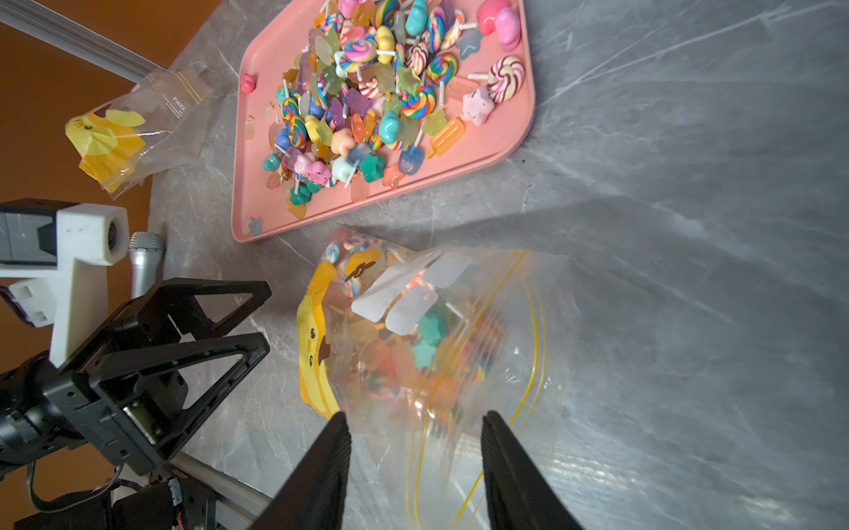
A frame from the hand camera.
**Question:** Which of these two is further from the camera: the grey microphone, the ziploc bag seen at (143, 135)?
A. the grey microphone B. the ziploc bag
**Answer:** A

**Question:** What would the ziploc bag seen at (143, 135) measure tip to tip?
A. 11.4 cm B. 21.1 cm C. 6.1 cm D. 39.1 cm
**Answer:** B

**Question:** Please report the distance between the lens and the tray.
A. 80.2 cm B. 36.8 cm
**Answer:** B

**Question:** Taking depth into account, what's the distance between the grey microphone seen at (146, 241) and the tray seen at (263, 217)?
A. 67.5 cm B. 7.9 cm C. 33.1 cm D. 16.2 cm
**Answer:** C

